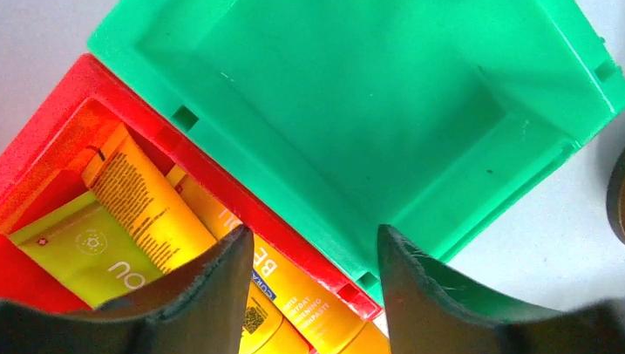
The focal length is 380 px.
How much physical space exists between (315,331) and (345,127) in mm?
105

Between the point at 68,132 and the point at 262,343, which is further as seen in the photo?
the point at 262,343

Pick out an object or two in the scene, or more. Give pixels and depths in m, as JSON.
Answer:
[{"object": "tubes", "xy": [148, 206], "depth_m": 0.179}, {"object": "green bin", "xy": [357, 90], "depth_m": 0.198}, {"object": "red bin", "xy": [27, 162], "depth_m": 0.122}]

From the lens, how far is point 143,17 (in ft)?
0.364

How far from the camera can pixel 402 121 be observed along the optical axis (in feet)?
0.676

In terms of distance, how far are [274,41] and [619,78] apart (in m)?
0.143

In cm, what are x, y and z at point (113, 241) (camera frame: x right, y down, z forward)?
(-9.7, 3.1, 18.4)

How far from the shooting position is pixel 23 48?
0.184 metres

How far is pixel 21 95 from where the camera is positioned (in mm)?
190

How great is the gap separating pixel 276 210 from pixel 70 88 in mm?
75

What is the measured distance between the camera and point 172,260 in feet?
0.588

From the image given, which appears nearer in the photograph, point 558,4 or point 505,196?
point 558,4

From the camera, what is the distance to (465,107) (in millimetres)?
205

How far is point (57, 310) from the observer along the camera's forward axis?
0.537 ft

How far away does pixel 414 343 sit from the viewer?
0.295 feet

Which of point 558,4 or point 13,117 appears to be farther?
point 13,117

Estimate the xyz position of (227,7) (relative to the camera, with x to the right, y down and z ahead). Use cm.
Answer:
(-3.9, -7.9, 17.6)

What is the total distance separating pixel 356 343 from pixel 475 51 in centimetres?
15.0
